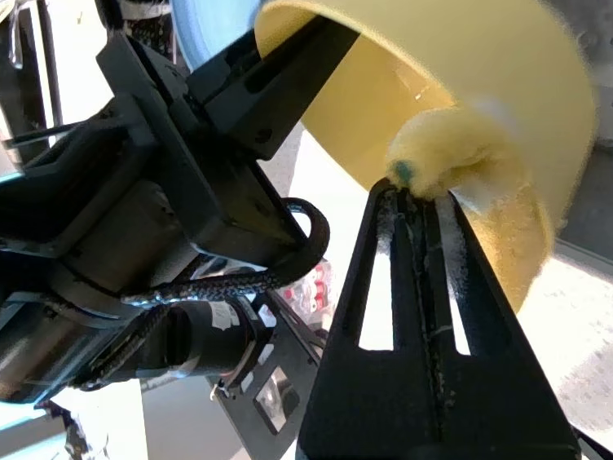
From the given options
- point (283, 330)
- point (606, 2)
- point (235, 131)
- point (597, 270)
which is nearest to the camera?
point (235, 131)

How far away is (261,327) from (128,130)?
1.500 feet

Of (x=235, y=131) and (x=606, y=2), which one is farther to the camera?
(x=606, y=2)

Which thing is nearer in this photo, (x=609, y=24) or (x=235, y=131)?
(x=235, y=131)

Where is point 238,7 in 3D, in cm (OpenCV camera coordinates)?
(-6.5, -21.5, 51.0)

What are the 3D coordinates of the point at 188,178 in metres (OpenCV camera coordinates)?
(-0.040, -0.018, 0.188)

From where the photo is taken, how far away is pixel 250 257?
193 mm

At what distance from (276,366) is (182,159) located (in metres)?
0.459

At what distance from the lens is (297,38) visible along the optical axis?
0.191m

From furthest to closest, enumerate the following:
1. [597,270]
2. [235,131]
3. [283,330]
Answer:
1. [283,330]
2. [597,270]
3. [235,131]

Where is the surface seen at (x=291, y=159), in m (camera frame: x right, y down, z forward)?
(-0.013, -0.067, 0.499)

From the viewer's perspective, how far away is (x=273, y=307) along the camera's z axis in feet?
2.089

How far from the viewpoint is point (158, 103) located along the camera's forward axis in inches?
7.92

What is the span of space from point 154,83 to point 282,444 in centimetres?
47.6

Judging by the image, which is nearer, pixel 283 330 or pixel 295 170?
pixel 295 170

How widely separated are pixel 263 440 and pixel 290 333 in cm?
12.3

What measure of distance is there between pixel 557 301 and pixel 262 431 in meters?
0.420

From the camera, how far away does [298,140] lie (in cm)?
48.6

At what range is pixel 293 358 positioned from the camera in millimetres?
596

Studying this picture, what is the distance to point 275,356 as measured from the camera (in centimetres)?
61.6

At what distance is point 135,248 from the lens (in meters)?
0.207

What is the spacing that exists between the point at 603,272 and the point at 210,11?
46.2 centimetres

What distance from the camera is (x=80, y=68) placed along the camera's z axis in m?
1.037
